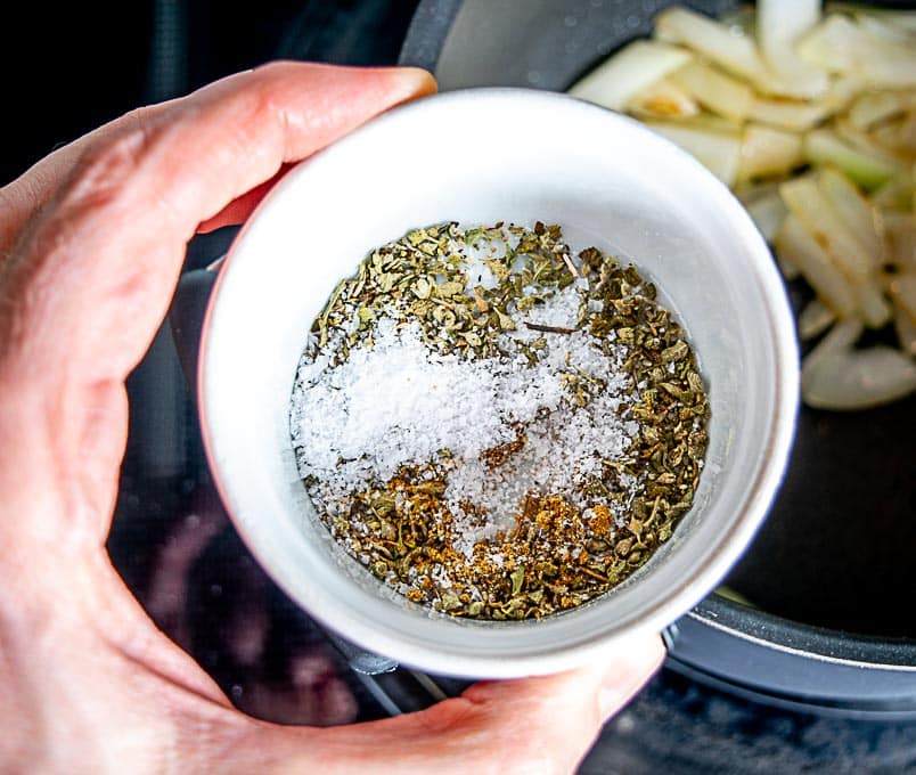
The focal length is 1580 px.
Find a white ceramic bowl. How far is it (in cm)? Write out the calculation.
Pixel: (487, 189)
Opposite edges: (204, 413), (783, 290)
Apparent size = sqrt((783 - 204)^2 + (413 - 290)^2) = 592 px
Real size ≈ 8.9 cm
Distance from the camera = focal length * real size / apparent size = 1580 * 8.9 / 592 = 23.8 cm
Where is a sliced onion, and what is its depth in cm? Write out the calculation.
Pixel: (629, 73)
Opposite edges: (574, 96), (681, 48)
Apparent size = sqrt((681 - 574)^2 + (96 - 48)^2) = 117 px
Real size ≈ 2.7 cm
Distance from the camera = focal length * real size / apparent size = 1580 * 2.7 / 117 = 36.5 cm
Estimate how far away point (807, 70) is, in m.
0.367
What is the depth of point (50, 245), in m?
0.239
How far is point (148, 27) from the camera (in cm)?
35.1
